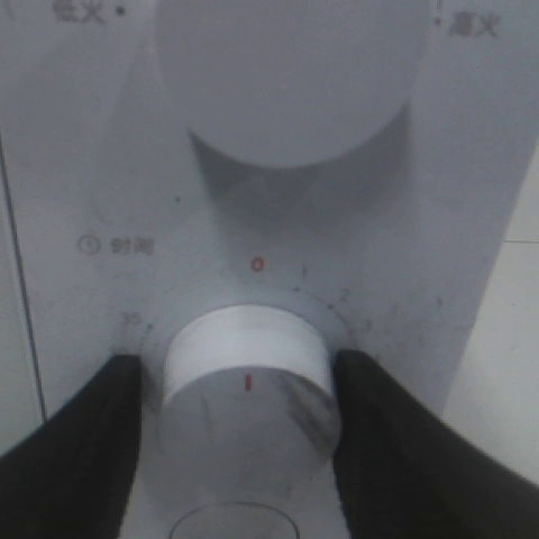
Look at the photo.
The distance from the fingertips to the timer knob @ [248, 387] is 16 mm.
